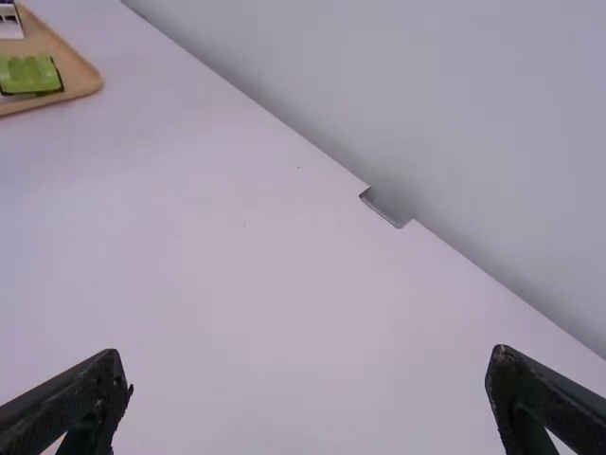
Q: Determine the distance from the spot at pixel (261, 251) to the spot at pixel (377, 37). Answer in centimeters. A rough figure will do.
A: roughly 26 cm
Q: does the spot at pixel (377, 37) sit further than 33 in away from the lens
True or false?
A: false
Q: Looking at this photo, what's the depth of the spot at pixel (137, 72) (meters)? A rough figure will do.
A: roughly 0.52 m
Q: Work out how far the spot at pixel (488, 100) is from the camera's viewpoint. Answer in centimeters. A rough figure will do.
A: roughly 35 cm
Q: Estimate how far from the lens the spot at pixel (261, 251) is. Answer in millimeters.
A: roughly 368 mm
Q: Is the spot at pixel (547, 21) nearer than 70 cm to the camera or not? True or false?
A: true
